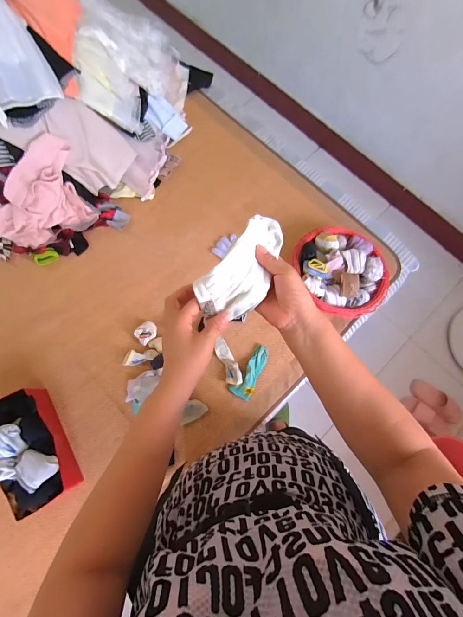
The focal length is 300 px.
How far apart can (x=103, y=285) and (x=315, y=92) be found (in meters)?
1.385

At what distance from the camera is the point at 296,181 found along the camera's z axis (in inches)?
39.69

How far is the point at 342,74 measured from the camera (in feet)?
4.285

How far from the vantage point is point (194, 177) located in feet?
3.371

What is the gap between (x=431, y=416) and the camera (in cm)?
122.9

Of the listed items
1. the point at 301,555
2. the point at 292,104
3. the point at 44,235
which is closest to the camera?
the point at 301,555

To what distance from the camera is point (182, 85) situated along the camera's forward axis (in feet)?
3.587

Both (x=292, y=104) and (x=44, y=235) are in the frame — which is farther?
(x=292, y=104)

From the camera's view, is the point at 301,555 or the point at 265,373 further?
the point at 265,373

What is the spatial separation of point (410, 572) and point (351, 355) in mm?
210

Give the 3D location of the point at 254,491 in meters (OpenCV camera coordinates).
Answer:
(0.026, 0.212, 0.344)

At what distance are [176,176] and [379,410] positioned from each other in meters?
0.963

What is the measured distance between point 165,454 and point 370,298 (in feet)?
2.325

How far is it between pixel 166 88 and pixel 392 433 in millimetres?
1216

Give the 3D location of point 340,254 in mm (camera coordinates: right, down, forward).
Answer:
(314, -155, 853)

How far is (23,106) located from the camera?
784mm

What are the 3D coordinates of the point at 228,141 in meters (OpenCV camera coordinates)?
(-0.012, -0.587, 1.045)

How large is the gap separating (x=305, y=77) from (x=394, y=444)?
1.708 meters

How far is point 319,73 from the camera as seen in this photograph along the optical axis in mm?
1380

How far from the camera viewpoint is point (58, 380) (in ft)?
2.822

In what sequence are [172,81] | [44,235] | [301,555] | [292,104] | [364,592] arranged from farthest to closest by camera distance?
[292,104], [172,81], [44,235], [301,555], [364,592]

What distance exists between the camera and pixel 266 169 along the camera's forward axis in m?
1.011
